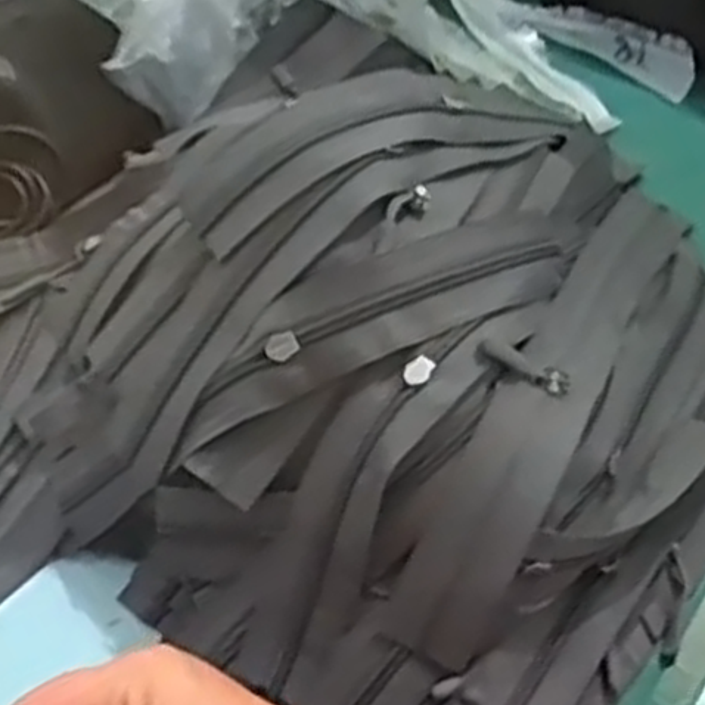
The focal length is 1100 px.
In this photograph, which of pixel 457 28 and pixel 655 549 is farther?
pixel 457 28

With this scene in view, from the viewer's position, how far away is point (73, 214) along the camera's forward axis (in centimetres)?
56.7

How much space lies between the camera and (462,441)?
431 mm

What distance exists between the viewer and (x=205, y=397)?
451 mm

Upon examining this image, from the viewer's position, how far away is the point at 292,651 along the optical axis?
0.444 meters

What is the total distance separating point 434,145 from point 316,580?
193 mm

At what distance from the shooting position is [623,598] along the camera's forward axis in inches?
17.80

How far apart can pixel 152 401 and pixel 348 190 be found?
12.0cm

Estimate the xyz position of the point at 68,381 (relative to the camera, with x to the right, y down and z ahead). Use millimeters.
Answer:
(-130, 14, 520)

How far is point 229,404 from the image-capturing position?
1.452ft

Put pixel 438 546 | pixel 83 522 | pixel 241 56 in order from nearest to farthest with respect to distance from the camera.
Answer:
1. pixel 438 546
2. pixel 83 522
3. pixel 241 56

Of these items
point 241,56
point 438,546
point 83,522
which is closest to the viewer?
point 438,546

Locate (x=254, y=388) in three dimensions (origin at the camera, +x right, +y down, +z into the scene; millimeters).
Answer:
(-38, 15, 440)

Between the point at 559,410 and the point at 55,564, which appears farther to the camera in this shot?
the point at 55,564

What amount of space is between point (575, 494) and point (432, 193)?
142 mm

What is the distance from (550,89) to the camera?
655 mm

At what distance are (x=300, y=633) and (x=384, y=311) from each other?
0.135 metres

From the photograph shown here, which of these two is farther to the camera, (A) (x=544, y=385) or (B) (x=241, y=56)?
(B) (x=241, y=56)

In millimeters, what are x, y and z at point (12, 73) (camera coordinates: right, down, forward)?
(-174, -144, 594)

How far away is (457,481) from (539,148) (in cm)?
19.1

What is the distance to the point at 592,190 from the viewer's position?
55.7cm

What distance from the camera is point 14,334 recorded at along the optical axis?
548mm

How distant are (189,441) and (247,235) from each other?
0.088m
